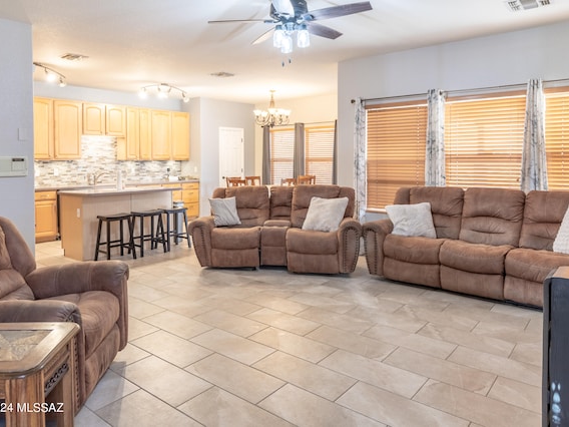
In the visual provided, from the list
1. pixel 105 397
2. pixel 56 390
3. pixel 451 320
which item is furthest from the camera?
pixel 451 320

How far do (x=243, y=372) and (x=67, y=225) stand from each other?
15.1 feet

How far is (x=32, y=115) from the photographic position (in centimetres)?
476

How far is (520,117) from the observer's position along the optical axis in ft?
16.1

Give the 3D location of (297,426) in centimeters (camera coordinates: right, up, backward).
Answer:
(6, -108, -225)

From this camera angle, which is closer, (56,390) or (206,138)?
(56,390)

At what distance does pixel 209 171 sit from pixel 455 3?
6711 mm

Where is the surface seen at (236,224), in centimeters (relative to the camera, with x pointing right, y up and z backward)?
(-63, -14, -595)

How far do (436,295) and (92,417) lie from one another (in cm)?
333

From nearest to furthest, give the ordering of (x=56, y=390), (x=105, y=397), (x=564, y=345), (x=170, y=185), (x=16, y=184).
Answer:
(x=564, y=345) → (x=56, y=390) → (x=105, y=397) → (x=16, y=184) → (x=170, y=185)

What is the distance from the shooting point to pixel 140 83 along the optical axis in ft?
26.0

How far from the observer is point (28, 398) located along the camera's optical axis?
1.59 meters

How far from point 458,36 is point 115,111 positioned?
6.34 meters

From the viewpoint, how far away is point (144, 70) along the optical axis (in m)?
6.87

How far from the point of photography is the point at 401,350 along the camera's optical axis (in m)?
3.14

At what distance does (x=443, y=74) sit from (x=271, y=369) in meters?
4.26

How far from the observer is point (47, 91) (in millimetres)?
7872

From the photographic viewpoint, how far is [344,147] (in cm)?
648

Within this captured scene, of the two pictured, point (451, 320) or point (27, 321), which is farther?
point (451, 320)

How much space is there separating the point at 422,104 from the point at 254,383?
433 cm

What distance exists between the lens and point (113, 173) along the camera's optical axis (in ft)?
29.5

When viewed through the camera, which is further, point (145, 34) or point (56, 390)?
point (145, 34)

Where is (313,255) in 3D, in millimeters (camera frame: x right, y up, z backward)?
(337, -488, -5199)
